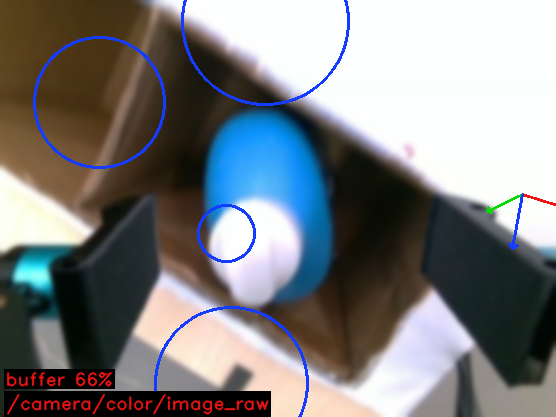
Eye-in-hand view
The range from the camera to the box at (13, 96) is 9.2 inches.
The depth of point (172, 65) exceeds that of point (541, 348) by 4.3 inches.
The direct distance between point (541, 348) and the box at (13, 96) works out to 11.4 inches.
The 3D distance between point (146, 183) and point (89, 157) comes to 1.6 inches.
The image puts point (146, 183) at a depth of 9.8 inches.
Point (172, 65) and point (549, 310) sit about 6.9 inches from each other.
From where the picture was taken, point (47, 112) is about 10.2 inches away.
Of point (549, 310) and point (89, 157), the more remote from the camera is point (89, 157).
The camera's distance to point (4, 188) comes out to 14.9 inches.
